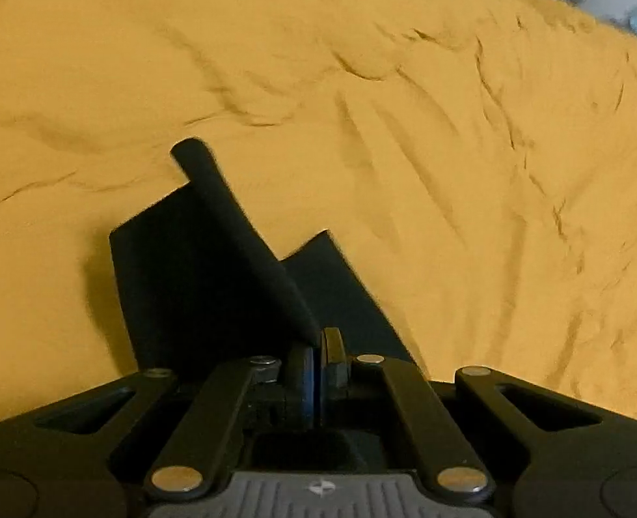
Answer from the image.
> Which is at less depth: the surface at column 25, row 354 or the big yellow blanket seen at column 383, row 60?
surface at column 25, row 354
> what is distance of the surface at column 37, row 219 to the camera
(Unit: inches) Digits only.
8.2
> From the camera's point of view, is the surface at column 119, row 212 or the surface at column 406, row 162 farther away?
surface at column 406, row 162
> what is distance of the surface at column 25, row 76 to the camera
(Unit: inches) Digits only.
8.3
> Which one is closer up, the surface at column 542, row 162 or the surface at column 358, row 150?
surface at column 358, row 150
